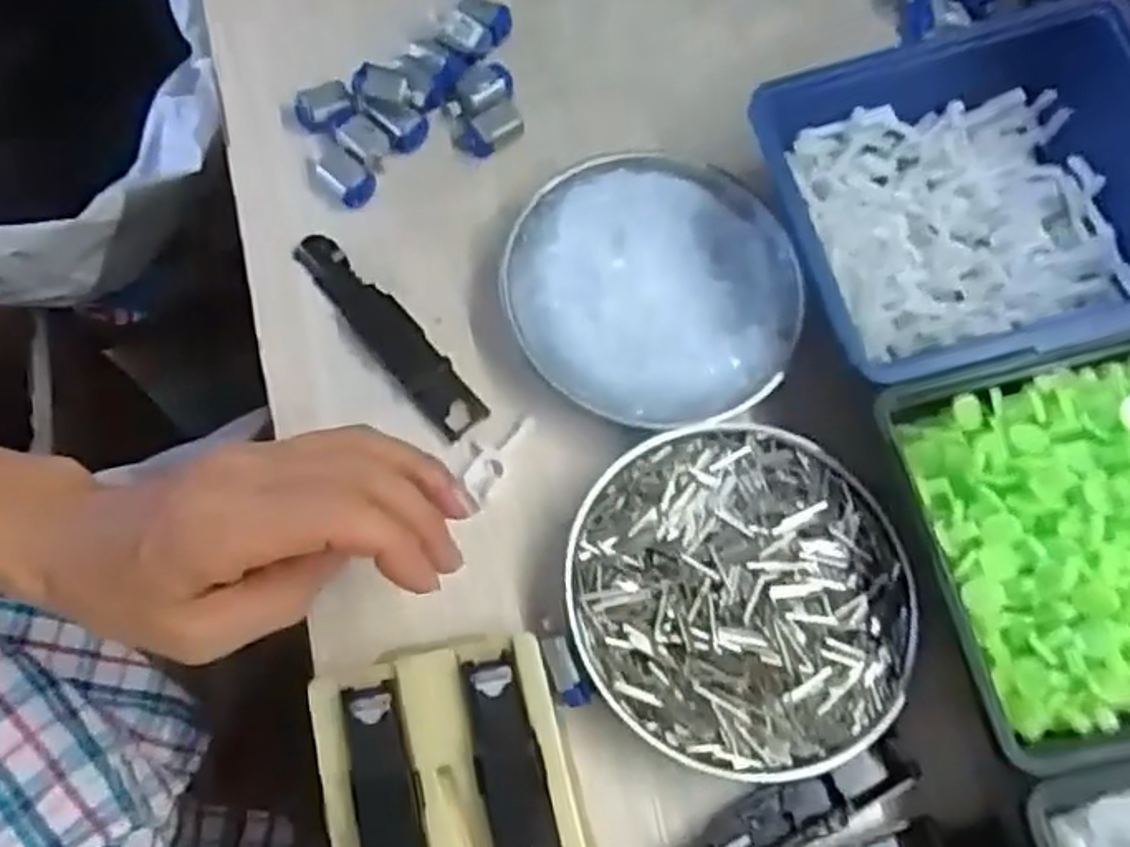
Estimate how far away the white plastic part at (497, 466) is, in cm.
41.6
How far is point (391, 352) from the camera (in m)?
0.43
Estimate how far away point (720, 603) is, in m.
0.37
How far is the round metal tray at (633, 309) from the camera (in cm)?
43.0
